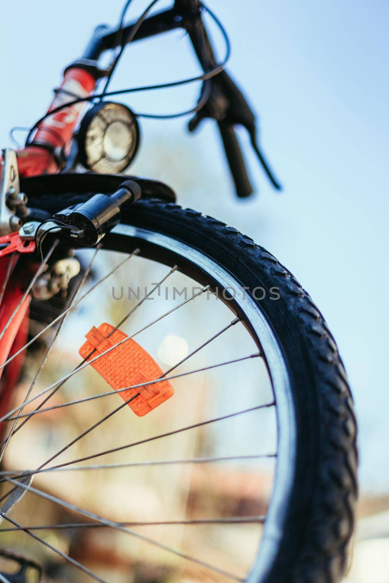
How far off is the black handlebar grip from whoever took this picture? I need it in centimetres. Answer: 71.4cm
